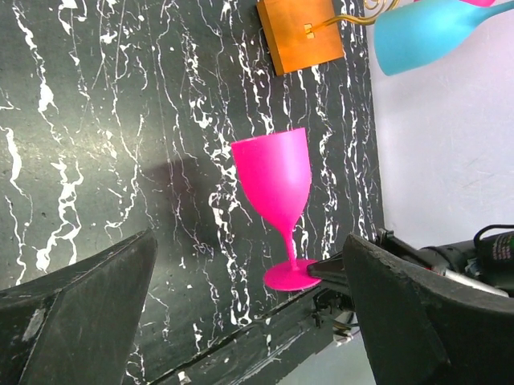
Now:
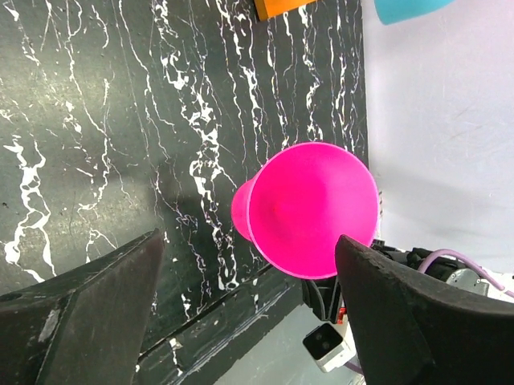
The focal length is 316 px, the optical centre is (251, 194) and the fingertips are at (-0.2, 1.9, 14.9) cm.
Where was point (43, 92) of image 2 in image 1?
[89, 121]
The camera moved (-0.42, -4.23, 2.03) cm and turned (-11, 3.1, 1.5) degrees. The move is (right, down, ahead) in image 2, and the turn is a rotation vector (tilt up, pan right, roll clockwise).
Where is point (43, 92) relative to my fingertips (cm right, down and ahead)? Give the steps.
Same point in image 1: (89, 121)
Lens distortion: small
With the camera's turn undone = (89, 121) rotated by (11, -3.1, -1.5) degrees = (52, 55)
Parallax in y = 55 − 92 = -37 px
Pixels from centre = 55 − 194 = -139 px
Depth = (focal length × move down − pixels from centre × move ahead) ÷ parallax = (316 × (-4.23) − (-139) × 2.03) ÷ (-37) = (-1336.68 − (-282.17)) ÷ (-37) = -1054.51 ÷ (-37) = 28.5 cm
Right of the camera ≈ -19.0 cm
Down from the camera ≈ -9.4 cm
From the fingertips = (right, down, depth) − fingertips = (-19.0, -9.4, 28.5) − (-0.2, 1.9, 14.9) = (-18.8, -11.3, 13.6) cm
Between the fingers? no
